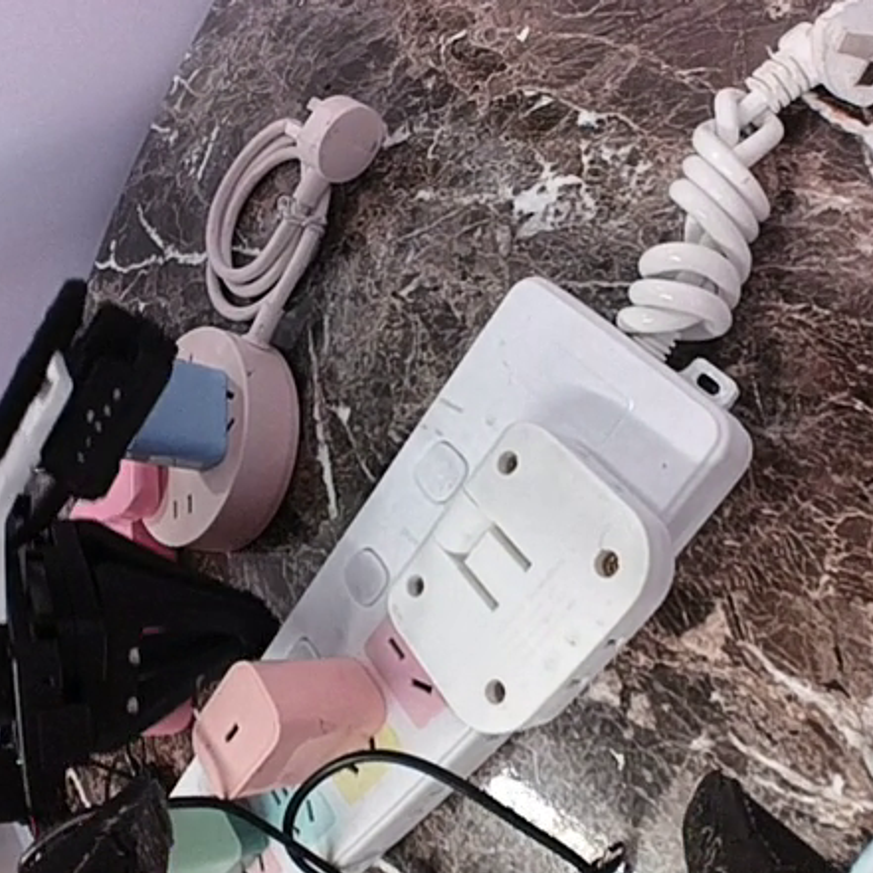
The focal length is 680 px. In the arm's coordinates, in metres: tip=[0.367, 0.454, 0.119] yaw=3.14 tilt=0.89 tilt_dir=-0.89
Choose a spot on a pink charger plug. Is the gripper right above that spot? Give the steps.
Pink charger plug: at (278, 721)
Where the gripper would land: (657, 720)
Error right in the image ≈ -0.074 m
Error up in the image ≈ 0.004 m
Image right, in the arm's axes = (cos(yaw), sin(yaw)) = (cos(3.14), sin(3.14)) = (-1.000, 0.002)
Image up, in the arm's axes = (-sin(yaw), cos(yaw)) = (-0.002, -1.000)
Move = error right * image right + error up * image up = -0.074 * (-1.000, 0.002) + 0.004 * (-0.002, -1.000) = (0.074, -0.004) m
New position = tip + move = (0.367, 0.454) + (0.074, -0.004) = (0.441, 0.450) m
Distance to move = sqrt(0.074^2 + (-0.004)^2) = 0.074 m
Lined up (within 0.02 m)? 0.074 >= 0.02, so no
